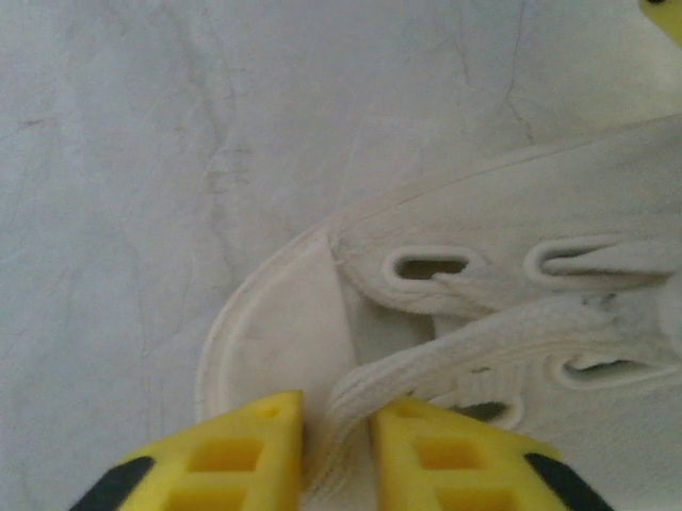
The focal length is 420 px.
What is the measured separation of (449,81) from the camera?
0.536ft

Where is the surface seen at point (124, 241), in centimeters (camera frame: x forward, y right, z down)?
(17.6, -8.9, -0.7)

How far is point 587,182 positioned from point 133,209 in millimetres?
168

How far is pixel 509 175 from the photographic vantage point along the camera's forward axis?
0.342ft

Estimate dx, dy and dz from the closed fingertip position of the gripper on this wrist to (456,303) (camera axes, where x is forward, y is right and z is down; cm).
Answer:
(0.1, 2.6, -2.5)

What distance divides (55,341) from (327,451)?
0.467 feet

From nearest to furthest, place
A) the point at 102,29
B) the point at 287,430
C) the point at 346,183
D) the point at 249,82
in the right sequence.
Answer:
the point at 287,430 → the point at 346,183 → the point at 249,82 → the point at 102,29

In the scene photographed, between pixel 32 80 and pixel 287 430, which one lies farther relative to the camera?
pixel 32 80

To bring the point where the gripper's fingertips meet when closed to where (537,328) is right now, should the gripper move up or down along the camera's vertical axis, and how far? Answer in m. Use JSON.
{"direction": "up", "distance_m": 0.021}

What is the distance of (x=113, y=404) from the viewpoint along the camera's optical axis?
15.9 cm

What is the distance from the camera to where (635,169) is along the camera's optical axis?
0.303 feet

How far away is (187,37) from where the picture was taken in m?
0.198

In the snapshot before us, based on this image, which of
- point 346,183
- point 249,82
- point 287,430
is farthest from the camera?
point 249,82

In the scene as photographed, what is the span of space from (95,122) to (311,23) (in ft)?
0.366

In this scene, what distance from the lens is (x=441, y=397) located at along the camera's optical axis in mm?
87

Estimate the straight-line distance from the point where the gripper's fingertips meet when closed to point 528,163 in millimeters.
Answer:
77

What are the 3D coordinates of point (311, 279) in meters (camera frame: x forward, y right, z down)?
(0.107, -0.006, 0.006)

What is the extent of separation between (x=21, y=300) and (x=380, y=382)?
0.176m

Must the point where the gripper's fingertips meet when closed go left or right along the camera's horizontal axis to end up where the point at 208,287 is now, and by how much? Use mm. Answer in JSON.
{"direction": "left", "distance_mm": 50}

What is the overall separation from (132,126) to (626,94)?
7.94 inches

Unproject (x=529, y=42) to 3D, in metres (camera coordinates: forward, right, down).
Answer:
(0.160, 0.075, -0.083)

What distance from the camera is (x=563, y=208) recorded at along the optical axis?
0.312 ft

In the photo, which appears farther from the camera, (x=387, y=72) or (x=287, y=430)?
(x=387, y=72)

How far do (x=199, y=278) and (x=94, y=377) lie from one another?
0.188 ft

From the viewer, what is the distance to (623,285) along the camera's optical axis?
0.084m

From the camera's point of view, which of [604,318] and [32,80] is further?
[32,80]

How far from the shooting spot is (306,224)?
16.0 cm
